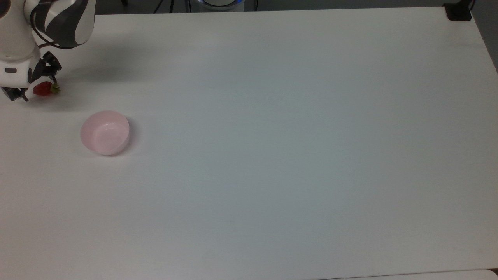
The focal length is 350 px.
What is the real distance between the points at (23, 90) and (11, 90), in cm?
3.2
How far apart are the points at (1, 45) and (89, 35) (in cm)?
16.0
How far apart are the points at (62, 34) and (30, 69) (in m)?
0.132
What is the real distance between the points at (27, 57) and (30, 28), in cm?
6.3
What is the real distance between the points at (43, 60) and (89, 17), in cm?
23.8
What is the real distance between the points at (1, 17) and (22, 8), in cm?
7.2
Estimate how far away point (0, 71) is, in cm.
73.2
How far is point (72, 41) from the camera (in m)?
0.721
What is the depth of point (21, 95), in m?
0.880
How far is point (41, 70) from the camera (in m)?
0.832
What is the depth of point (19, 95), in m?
0.875
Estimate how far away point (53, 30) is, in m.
0.698
